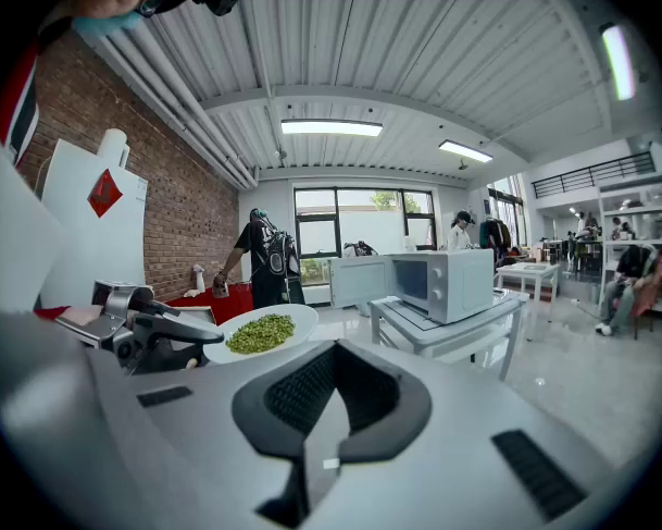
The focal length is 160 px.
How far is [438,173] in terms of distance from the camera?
2631mm

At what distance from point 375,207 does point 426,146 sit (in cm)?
138.5

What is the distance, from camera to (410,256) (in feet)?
1.947

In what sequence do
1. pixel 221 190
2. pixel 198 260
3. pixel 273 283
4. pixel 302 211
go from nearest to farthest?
pixel 273 283
pixel 198 260
pixel 221 190
pixel 302 211

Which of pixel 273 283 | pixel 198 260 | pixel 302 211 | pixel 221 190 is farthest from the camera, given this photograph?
pixel 302 211

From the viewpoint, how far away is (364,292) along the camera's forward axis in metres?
0.713

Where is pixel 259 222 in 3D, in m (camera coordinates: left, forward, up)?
(0.510, 1.082, 0.297)

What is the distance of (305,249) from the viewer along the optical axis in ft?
9.514

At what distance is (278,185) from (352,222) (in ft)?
4.898

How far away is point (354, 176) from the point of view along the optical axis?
2.616 metres

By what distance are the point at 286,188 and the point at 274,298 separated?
7.376 feet

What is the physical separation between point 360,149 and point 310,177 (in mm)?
975

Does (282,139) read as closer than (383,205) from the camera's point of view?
Yes

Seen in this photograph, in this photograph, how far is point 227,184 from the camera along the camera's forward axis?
2.127m

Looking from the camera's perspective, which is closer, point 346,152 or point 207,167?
point 207,167

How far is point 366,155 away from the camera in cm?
223.2

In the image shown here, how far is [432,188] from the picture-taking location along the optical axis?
2.829 metres

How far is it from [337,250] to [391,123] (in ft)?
6.976

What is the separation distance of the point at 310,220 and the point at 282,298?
2.050 metres

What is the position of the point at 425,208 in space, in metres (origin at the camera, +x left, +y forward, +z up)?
(-1.980, 2.999, 1.177)

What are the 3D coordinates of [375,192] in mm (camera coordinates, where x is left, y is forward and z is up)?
(-863, 2925, 1415)

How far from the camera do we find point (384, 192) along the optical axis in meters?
2.937

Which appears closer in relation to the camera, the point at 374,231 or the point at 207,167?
the point at 207,167
